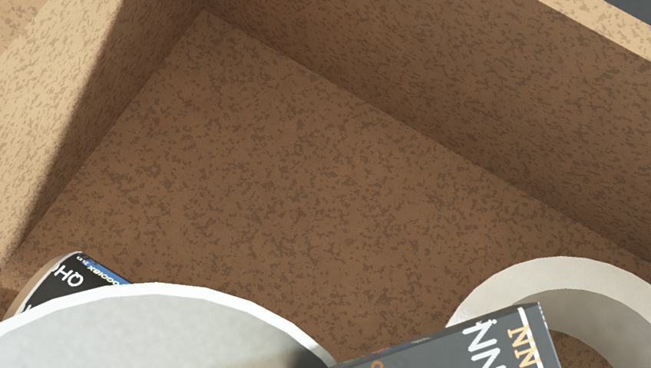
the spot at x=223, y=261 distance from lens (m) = 0.434
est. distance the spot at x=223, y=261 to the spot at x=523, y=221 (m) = 0.121
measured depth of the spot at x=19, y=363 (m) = 0.305
